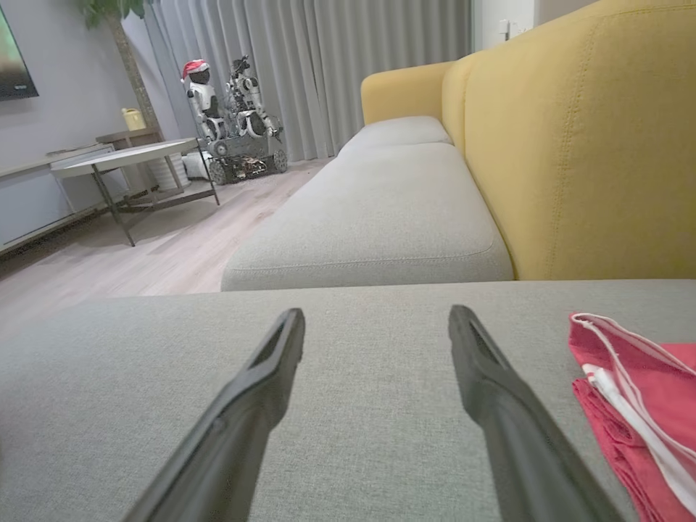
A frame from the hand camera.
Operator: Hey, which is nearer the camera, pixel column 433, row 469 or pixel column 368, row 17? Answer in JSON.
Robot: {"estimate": "pixel column 433, row 469"}
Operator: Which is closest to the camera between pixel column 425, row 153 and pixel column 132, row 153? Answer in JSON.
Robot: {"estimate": "pixel column 425, row 153"}
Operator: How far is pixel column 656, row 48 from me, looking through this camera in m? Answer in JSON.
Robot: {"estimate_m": 0.392}
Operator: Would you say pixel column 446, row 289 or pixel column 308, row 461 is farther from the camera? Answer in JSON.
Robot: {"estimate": "pixel column 446, row 289"}
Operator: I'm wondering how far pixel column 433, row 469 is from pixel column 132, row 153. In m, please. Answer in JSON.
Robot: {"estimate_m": 2.428}
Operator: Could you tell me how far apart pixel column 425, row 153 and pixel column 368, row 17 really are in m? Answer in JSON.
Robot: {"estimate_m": 2.691}
